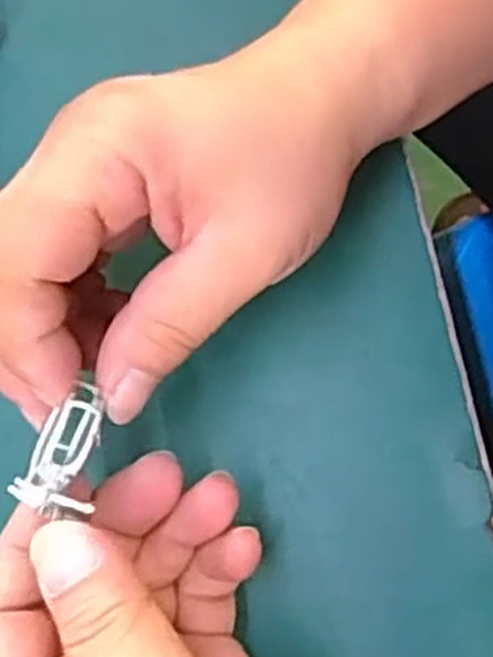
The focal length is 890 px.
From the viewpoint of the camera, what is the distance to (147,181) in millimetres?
212

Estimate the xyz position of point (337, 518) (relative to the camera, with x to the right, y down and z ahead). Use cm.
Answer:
(2.8, 5.6, 27.3)

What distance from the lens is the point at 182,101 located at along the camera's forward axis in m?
0.214

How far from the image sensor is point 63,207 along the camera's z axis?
8.07 inches

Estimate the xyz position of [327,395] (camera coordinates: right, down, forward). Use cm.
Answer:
(2.5, 2.0, 28.1)

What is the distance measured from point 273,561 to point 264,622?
1.6 centimetres

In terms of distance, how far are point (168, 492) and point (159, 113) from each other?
0.321 ft

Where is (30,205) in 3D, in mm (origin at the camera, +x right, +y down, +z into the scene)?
(-48, -28, 205)

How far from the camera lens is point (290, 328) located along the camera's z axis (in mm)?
285

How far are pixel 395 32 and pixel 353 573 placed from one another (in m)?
0.156

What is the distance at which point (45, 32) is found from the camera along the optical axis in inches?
12.26

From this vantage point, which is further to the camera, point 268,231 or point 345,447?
point 345,447

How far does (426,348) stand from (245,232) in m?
0.087

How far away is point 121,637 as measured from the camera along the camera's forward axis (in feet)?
0.676

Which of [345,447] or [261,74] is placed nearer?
[261,74]

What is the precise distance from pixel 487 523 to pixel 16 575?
13.1 centimetres

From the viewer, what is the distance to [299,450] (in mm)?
279

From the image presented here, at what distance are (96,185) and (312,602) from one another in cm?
13.7

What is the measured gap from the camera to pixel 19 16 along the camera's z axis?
313 millimetres

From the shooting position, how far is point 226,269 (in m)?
0.222

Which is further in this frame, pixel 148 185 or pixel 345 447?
pixel 345 447
